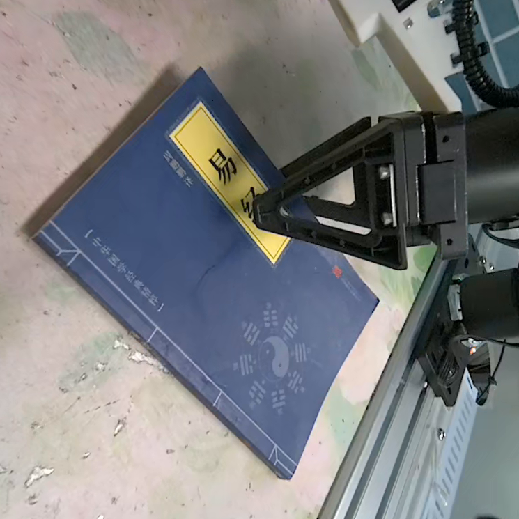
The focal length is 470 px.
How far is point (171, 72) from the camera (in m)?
0.272
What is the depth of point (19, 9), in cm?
21.4
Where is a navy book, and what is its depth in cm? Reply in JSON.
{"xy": [249, 308], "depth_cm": 27.1}
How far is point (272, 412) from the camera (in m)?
0.271
